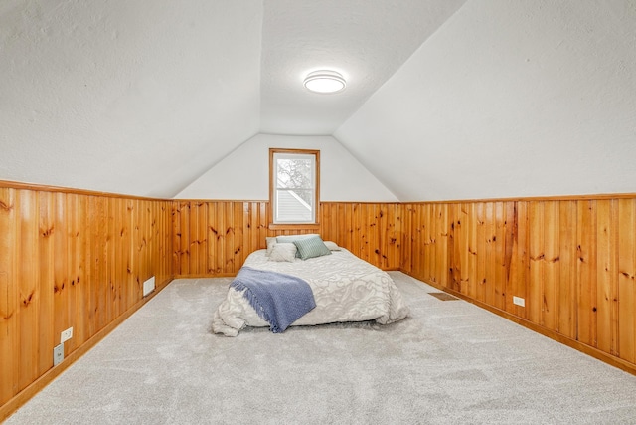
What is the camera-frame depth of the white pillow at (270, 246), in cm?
406.8
